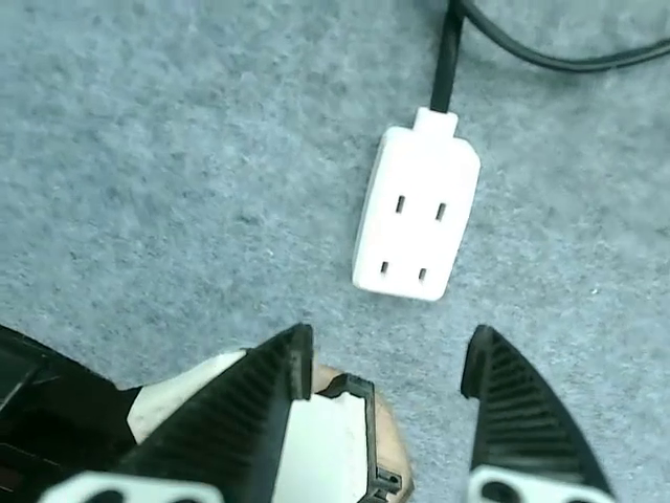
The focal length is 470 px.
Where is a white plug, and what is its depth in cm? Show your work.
Pixel: (424, 175)
Edges: (397, 294), (439, 113)
Span in pixels = √((439 - 397)² + (294 - 113)²) = 186 px
Real span ≈ 5.6 cm
Distance = focal length · real span / span in pixels = 470 · 5.6 / 186 = 14.2 cm
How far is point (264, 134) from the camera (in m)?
0.15
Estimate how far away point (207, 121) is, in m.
0.15
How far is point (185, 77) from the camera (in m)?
0.14
